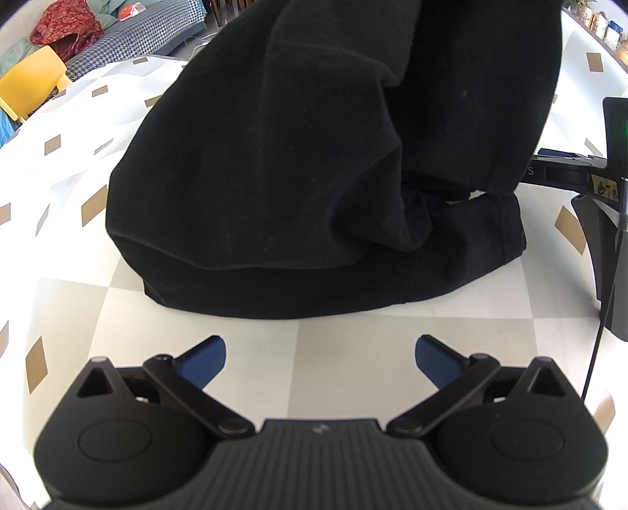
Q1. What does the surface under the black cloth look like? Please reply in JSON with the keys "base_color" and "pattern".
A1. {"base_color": "white and pale beige", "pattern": "checks with small tan diamonds"}

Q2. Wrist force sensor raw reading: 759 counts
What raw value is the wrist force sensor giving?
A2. The wrist force sensor reads 759 counts.

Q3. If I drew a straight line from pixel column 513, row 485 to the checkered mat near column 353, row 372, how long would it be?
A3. Roughly 156 millimeters

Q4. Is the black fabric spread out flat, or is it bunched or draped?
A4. Bunched or draped, not flat.

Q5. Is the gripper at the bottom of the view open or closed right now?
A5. It's open.

